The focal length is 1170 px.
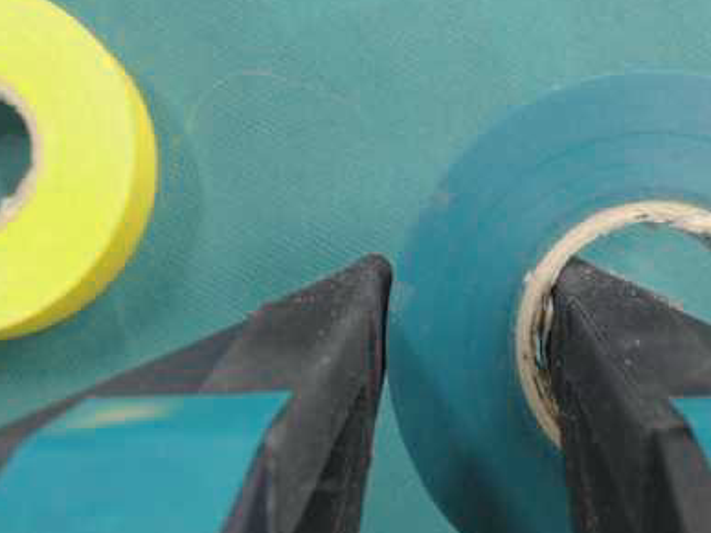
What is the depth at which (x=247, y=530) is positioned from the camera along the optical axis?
88mm

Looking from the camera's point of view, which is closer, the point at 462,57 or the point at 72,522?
the point at 72,522

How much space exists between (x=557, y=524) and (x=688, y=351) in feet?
0.150

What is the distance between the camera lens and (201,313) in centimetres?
25.7

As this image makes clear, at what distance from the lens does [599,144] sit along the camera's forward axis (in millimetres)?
150

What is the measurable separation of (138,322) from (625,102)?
13.9 centimetres

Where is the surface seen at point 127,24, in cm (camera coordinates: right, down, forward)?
(-5.1, -5.4, 26.3)

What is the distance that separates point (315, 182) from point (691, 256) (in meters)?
0.083

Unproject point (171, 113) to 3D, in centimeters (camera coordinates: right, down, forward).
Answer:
(-4.1, -3.4, 26.1)

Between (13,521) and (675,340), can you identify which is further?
(675,340)

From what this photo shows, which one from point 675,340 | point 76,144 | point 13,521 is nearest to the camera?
point 13,521

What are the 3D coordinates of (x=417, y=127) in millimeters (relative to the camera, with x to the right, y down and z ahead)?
(14, -31, 257)

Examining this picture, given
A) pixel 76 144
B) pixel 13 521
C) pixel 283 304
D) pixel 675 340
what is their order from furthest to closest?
1. pixel 76 144
2. pixel 283 304
3. pixel 675 340
4. pixel 13 521

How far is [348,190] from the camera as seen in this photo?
0.844 ft

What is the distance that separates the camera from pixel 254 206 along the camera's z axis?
25.8cm

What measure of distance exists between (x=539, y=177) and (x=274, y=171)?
11.5 centimetres

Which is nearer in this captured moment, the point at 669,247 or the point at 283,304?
the point at 283,304

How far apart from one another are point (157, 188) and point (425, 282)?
0.119m

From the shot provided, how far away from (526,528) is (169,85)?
14.7 cm

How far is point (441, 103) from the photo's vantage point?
25.8 cm

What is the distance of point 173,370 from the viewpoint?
11.7 centimetres

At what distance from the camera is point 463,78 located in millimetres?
258

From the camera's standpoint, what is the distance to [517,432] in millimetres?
152
